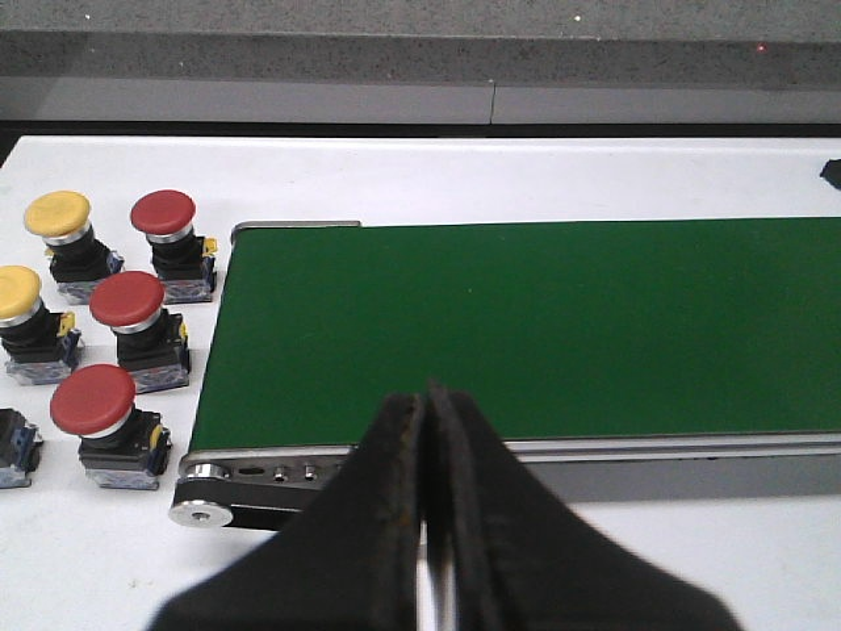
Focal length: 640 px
<question>the depth at the green conveyor belt located at (599, 327)? Roughly is fine.</question>
<answer>Approx. 14 inches.</answer>
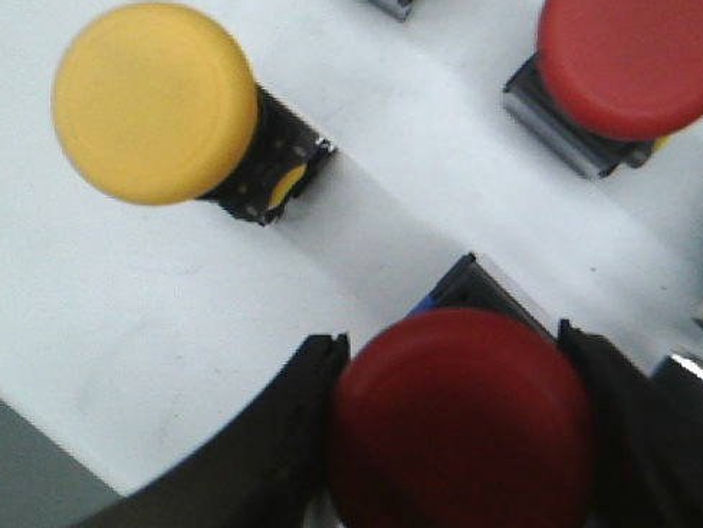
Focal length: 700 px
<question>the depth at the yellow button located at (155, 89)? Roughly is fine.</question>
<answer>Approx. 5 inches.</answer>
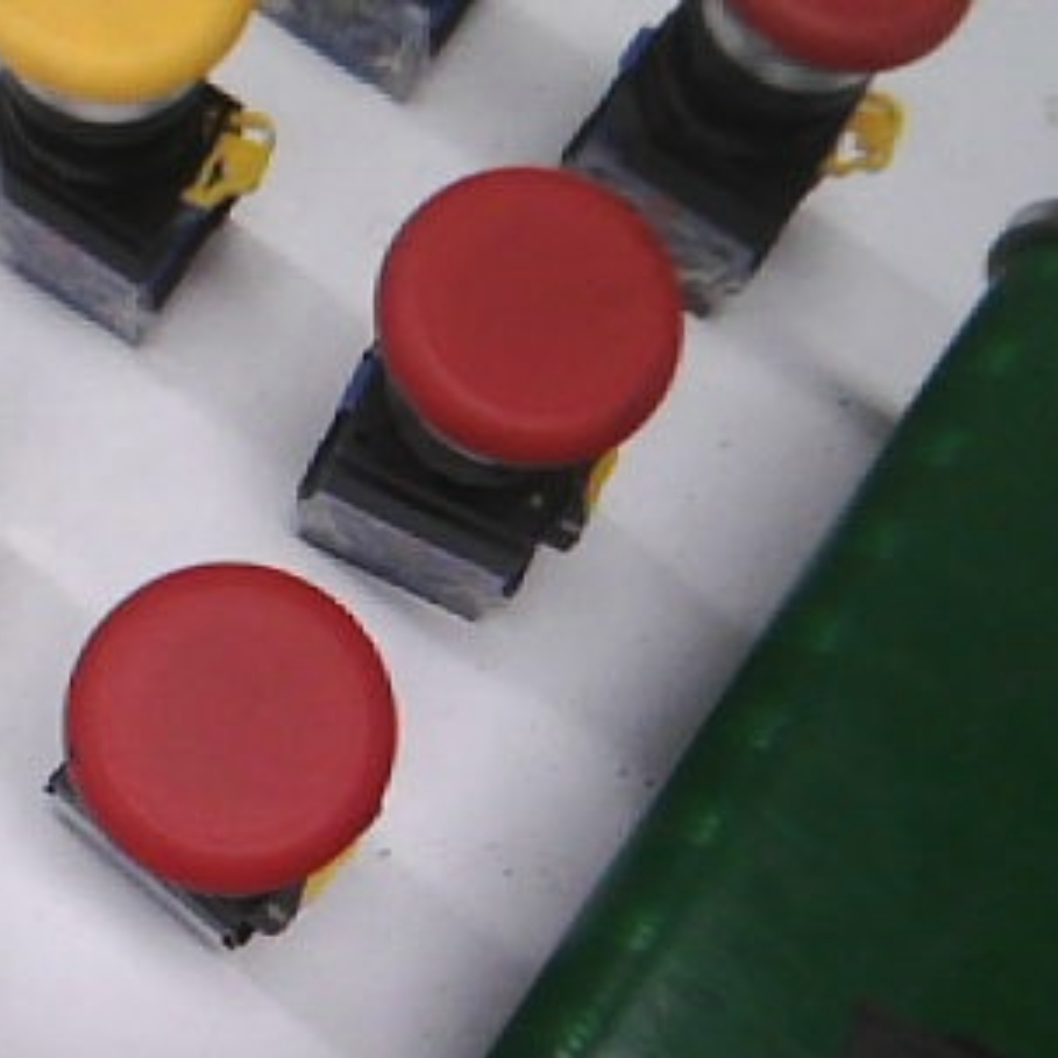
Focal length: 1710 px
<question>the depth at the green conveyor belt located at (1042, 783)? Roughly is fine.</question>
<answer>Approx. 8 inches.</answer>
